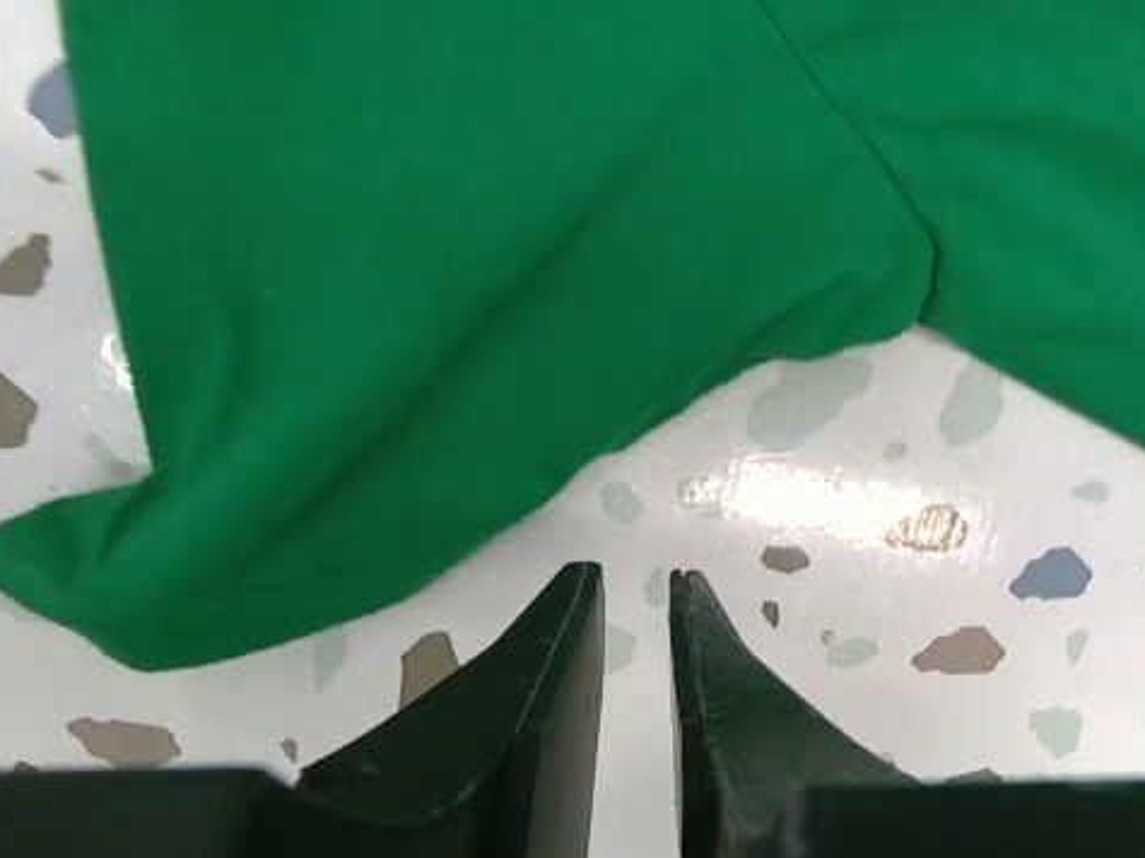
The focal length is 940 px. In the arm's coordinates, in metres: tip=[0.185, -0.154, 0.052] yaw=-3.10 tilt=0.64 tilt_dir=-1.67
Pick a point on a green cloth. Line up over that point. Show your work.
Green cloth: pixel (490, 145)
Going straight down, the gripper lands at: (618, 508)
Offset right in the picture ~ -0.022 m
Offset up in the picture ~ 0.069 m
Picture right, in the arm's axes = (cos(yaw), sin(yaw)) = (cos(-3.10), sin(-3.10)) = (-0.999, -0.042)
Picture up, in the arm's axes = (-sin(yaw), cos(yaw)) = (0.042, -0.999)
Move = offset right * picture right + offset up * picture up = -0.022 * (-0.999, -0.042) + 0.069 * (0.042, -0.999) = (0.025, -0.068) m
New position = tip + move = (0.185, -0.154) + (0.025, -0.068) = (0.210, -0.222) m
Length of the move = sqrt(0.025**2 + (-0.068)**2) = 0.072 m
Lined up to begin with (within 0.02 m)? 0.072 >= 0.02, so no
